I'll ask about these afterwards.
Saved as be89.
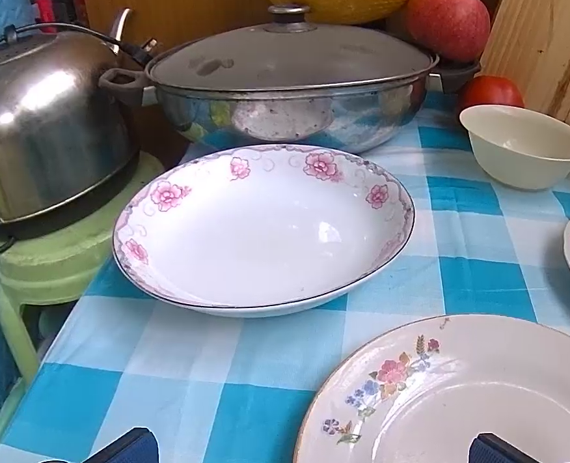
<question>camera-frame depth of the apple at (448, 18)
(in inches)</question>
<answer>15.5 inches.</answer>
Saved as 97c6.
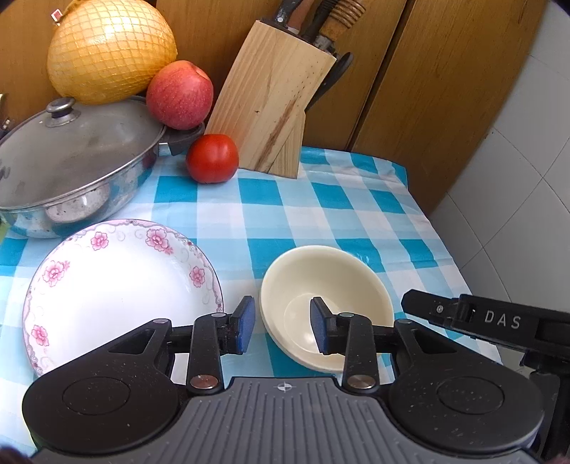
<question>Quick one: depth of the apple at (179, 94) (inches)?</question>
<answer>9.3 inches.</answer>
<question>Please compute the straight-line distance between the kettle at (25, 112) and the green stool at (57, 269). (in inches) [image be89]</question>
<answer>6.3 inches.</answer>
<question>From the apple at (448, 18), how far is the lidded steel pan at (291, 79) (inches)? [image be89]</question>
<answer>6.6 inches.</answer>
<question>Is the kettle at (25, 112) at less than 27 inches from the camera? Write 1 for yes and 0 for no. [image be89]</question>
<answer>1</answer>
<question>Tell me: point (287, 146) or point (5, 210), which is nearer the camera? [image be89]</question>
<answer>Point (287, 146).</answer>
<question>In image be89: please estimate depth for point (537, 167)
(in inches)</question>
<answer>13.3 inches.</answer>
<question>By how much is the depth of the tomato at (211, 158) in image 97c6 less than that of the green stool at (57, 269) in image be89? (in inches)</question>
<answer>5.7 inches.</answer>
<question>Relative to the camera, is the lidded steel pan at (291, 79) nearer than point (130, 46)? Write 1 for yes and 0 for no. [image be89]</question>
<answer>1</answer>
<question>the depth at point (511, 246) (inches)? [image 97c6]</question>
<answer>18.0 inches.</answer>
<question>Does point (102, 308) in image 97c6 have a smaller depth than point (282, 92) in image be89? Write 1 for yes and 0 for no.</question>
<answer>1</answer>
